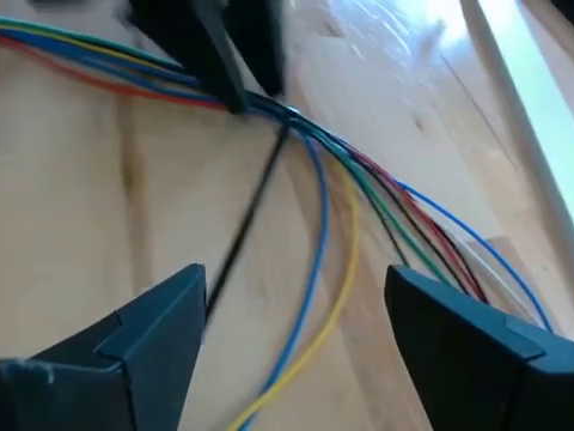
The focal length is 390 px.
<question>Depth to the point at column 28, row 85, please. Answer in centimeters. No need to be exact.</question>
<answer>Roughly 20 cm.</answer>
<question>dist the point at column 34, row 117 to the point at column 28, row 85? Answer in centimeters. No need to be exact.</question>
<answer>Roughly 2 cm.</answer>
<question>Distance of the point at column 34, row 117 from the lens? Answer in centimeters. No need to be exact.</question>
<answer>Roughly 19 cm.</answer>
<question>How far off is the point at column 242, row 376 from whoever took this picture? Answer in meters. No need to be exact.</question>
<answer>Roughly 0.16 m.</answer>
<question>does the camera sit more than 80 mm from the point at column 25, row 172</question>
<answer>Yes.</answer>
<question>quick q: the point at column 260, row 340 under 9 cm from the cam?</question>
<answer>No.</answer>
